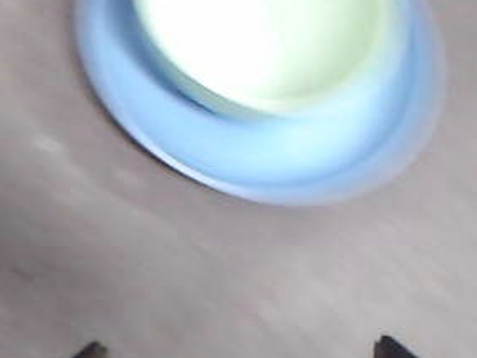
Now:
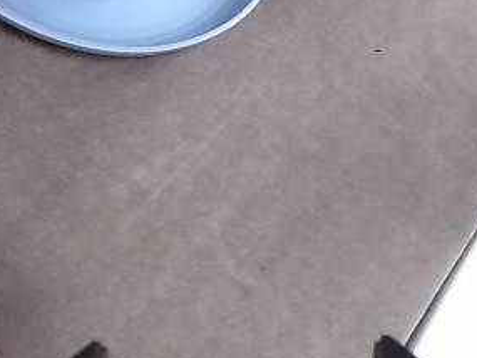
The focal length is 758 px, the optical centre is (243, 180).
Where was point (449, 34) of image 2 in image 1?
out of view
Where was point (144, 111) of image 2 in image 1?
[278, 246]
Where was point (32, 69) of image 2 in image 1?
[179, 200]
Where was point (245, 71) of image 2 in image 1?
[378, 209]
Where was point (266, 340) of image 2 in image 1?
out of view
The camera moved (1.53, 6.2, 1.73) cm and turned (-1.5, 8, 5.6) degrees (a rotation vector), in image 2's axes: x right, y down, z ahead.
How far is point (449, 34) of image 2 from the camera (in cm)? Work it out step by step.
Match in image 1: out of view, so can't triangulate
Depth ~ 48.6 cm
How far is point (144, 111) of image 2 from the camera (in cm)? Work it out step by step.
Match in image 1: (278, 246)
Lens distortion: small
Corrected for the turn = (278, 246) rotated by (1.5, -8, -5.6) degrees = (177, 228)
Parallax in y = 228 - 111 = 117 px
Pixels from centre = 228 - 180 = 48 px
Depth = (focal length * move down - pixels from centre * move ahead) / parallax = (758 * 6.2 - 48 * 1.73) / 117 = (4699.6 - 83.04) / 117 = 4616.56 / 117 = 39.5 cm
